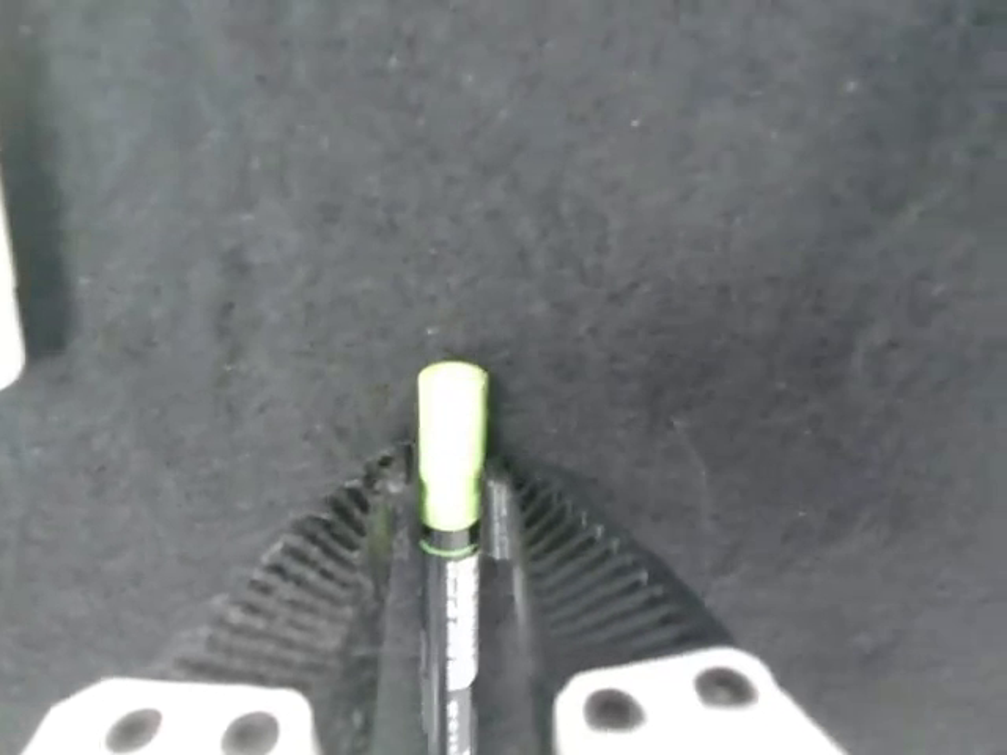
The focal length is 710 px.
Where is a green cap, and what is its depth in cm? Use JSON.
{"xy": [452, 441], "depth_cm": 11.1}
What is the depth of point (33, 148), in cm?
9.7
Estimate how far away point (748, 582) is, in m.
0.130
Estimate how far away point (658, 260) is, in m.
0.104
